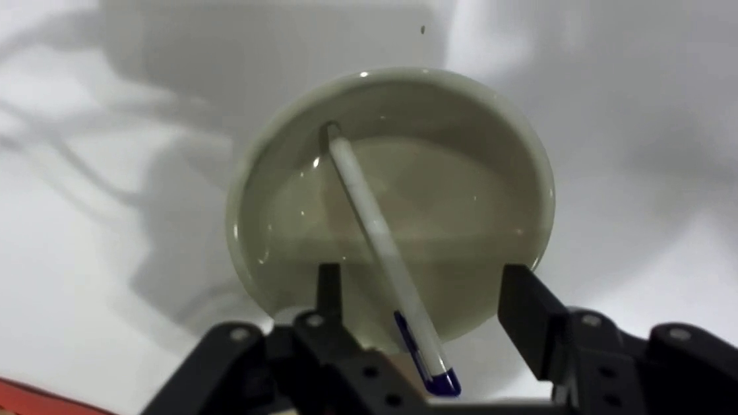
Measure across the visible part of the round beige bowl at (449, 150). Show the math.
Physical size ≈ 12.8 cm
Edges: (245, 156), (542, 252)
Size in pixels = √((542 - 245)² + (252 - 156)²) = 312 px
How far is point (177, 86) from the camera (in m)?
0.231
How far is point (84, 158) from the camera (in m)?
0.250
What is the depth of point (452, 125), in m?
0.211
